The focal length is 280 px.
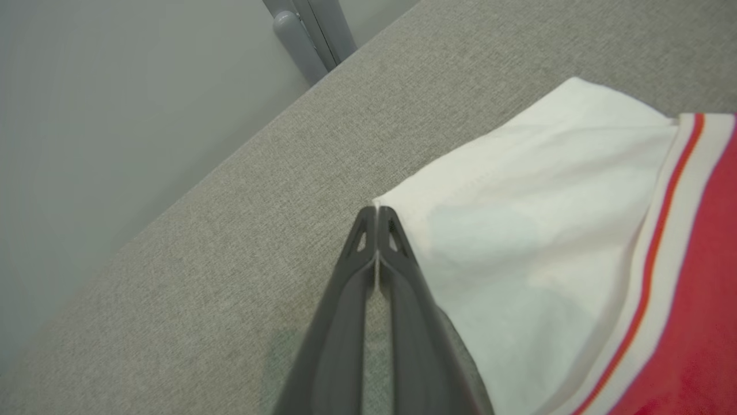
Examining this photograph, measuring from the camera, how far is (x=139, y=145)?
40.9 cm

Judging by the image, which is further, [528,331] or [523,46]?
[523,46]

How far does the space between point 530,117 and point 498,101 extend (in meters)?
0.019

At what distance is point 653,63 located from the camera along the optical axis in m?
0.139

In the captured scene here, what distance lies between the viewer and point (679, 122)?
0.414ft

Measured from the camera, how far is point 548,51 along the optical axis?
6.12 inches

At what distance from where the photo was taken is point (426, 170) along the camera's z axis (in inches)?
5.88

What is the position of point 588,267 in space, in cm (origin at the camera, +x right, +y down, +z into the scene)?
(9.3, 2.9, 11.6)

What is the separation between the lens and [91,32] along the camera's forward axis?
0.280 meters

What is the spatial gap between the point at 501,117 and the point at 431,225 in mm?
70

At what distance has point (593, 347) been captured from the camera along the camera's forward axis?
10.2 cm

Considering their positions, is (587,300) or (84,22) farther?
(84,22)

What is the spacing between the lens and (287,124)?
190 millimetres

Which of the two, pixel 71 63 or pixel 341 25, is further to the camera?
pixel 341 25

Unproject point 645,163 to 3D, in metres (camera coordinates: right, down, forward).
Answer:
(0.126, -0.016, 0.122)

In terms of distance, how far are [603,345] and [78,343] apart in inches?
11.55

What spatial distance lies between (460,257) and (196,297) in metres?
0.148
